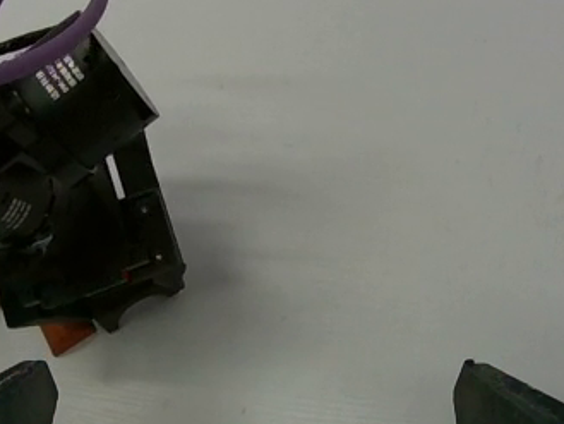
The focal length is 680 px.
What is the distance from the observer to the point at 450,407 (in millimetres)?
414

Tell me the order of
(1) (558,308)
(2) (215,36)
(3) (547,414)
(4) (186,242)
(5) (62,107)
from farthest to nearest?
(2) (215,36) > (4) (186,242) > (1) (558,308) > (5) (62,107) > (3) (547,414)

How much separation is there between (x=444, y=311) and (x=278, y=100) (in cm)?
21.7

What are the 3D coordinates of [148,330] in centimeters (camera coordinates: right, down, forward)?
(-9.5, 8.4, 47.0)

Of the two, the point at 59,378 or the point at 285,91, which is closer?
the point at 59,378

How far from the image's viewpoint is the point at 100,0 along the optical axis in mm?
276

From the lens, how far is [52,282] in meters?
0.386

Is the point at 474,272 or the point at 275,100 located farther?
the point at 275,100

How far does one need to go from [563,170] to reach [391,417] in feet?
0.696

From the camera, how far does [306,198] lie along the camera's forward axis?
19.85 inches

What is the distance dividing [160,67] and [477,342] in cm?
34.7

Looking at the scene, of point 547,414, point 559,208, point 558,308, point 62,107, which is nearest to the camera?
point 547,414

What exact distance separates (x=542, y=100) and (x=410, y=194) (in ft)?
0.405

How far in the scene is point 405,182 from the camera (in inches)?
19.61

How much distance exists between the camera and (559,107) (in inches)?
20.05

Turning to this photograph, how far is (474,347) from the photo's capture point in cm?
43.1

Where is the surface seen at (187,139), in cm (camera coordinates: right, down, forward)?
(-7.6, -5.7, 54.7)

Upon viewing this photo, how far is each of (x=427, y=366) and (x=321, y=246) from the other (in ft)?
0.369

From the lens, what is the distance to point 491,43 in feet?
1.797

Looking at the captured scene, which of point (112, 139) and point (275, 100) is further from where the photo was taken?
point (275, 100)

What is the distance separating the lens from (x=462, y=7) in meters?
0.570

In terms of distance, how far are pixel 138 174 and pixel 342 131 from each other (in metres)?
0.184

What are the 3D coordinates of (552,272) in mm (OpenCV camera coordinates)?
(177, 40, 448)
